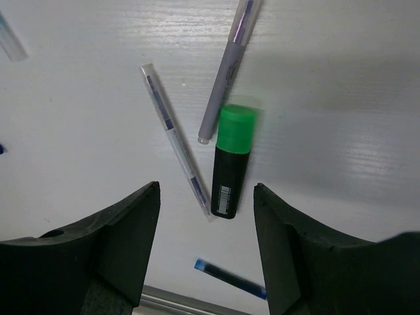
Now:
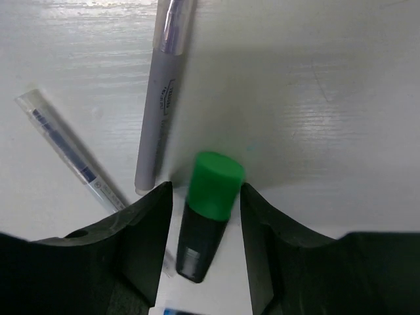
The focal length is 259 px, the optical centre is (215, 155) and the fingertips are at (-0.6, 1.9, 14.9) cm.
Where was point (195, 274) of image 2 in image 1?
[227, 211]
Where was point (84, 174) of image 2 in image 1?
[166, 123]
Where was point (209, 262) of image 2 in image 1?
[237, 196]
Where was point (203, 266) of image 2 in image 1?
[232, 201]
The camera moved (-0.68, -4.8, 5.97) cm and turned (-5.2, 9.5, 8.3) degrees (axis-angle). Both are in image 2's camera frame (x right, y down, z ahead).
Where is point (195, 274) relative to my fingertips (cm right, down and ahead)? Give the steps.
In image 1: (227, 211)
Lens distortion: small
Corrected for the turn = (227, 211) rotated by (5.2, -9.5, -8.3) degrees = (190, 188)
Disparity in y = 188 − 274 = -86 px
Pixels from centre = 188 − 155 = 33 px
Depth = (focal length × move down − pixels from centre × move ahead) ÷ disparity = (259 × (-4.8) − 33 × 5.97) ÷ (-86) = (-1243.2 − 197.01) ÷ (-86) = -1440.21 ÷ (-86) = 16.7 cm
Right of the camera = (x − centre x) × depth ÷ focal length = (195 − 215) × 16.7 ÷ 259 = -1.3 cm
Down from the camera = (y − centre y) × depth ÷ focal length = (274 − 155) × 16.7 ÷ 259 = 7.7 cm
Offset = (right, down, depth) − fingertips = (-1.3, 7.7, 16.7) − (-0.6, 1.9, 14.9) = (-0.7, 5.8, 1.8) cm
Between the fingers? no
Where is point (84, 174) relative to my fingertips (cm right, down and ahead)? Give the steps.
In image 1: (166, 123)
Lens distortion: small
Corrected for the turn = (166, 123) rotated by (5.2, -9.5, -8.3) degrees = (112, 108)
Disparity in y = 108 − 174 = -66 px
Pixels from centre = 108 − 155 = -47 px
Depth = (focal length × move down − pixels from centre × move ahead) ÷ disparity = (259 × (-4.8) − (-47) × 5.97) ÷ (-66) = (-1243.2 − (-280.59)) ÷ (-66) = -962.61 ÷ (-66) = 14.6 cm
Right of the camera = (x − centre x) × depth ÷ focal length = (84 − 215) × 14.6 ÷ 259 = -7.4 cm
Down from the camera = (y − centre y) × depth ÷ focal length = (174 − 155) × 14.6 ÷ 259 = 1.1 cm
Offset = (right, down, depth) − fingertips = (-7.4, 1.1, 14.6) − (-0.6, 1.9, 14.9) = (-6.8, -0.8, -0.3) cm
Between the fingers? no
